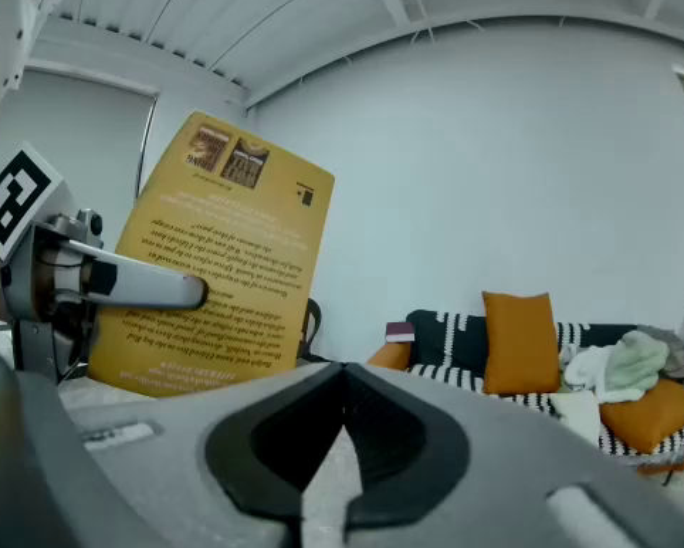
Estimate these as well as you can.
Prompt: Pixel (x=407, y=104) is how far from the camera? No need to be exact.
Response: 1191 millimeters

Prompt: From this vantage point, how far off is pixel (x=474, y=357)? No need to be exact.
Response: 1027 millimeters

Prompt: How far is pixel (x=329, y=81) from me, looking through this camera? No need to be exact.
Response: 1502 millimeters

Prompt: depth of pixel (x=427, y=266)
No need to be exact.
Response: 1247 millimeters

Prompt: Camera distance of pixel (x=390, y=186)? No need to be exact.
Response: 1327 millimeters

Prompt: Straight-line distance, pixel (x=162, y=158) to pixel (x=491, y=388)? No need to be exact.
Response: 1209 millimeters

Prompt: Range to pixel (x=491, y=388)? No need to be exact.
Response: 787 millimeters

